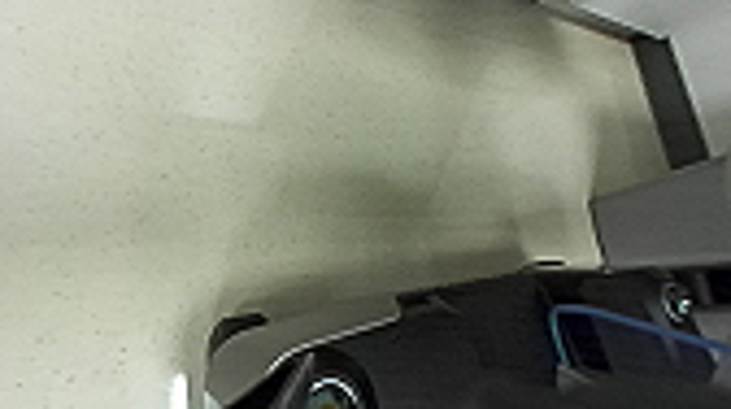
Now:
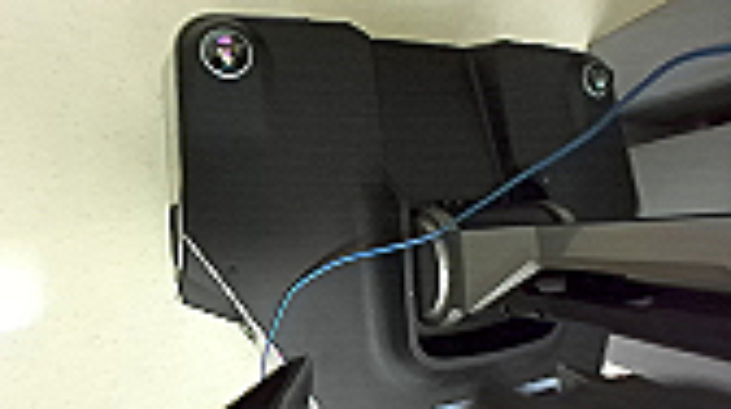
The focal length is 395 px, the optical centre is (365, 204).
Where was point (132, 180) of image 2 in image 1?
out of view
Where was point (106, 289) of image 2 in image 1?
out of view
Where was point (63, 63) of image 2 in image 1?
[57, 338]
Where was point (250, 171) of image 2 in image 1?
out of view
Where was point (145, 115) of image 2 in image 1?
[161, 384]
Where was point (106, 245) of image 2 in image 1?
out of view
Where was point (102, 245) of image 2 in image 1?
out of view
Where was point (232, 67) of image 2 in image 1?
out of view
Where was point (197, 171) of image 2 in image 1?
out of view
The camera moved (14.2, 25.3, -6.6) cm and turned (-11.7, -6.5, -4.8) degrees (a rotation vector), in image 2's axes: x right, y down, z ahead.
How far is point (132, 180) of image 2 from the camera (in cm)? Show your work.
In image 1: out of view, so can't triangulate
Estimated depth ≈ 64.4 cm
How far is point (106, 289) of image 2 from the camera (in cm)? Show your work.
In image 1: out of view, so can't triangulate
Estimated depth ≈ 62.5 cm
